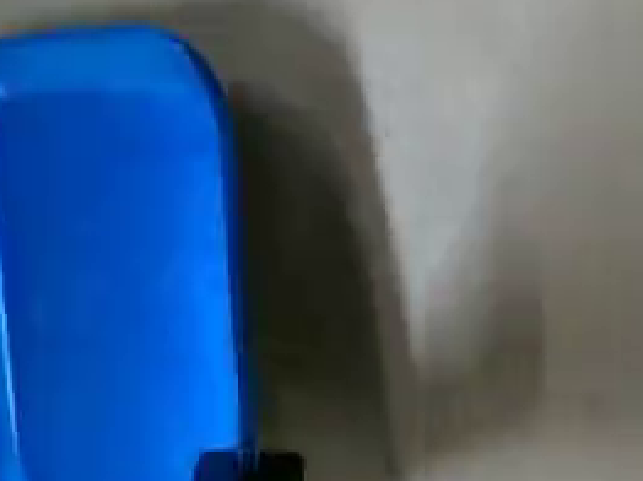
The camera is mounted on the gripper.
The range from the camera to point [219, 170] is 15.8 centimeters.
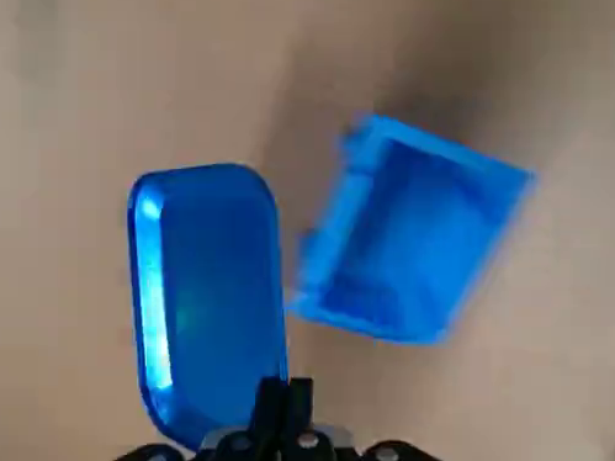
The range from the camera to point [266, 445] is 11.3 centimeters.
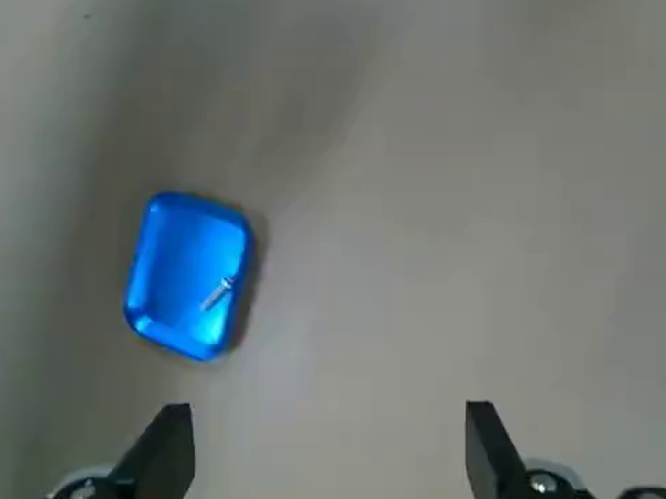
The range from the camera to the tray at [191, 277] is 38.5 centimeters.
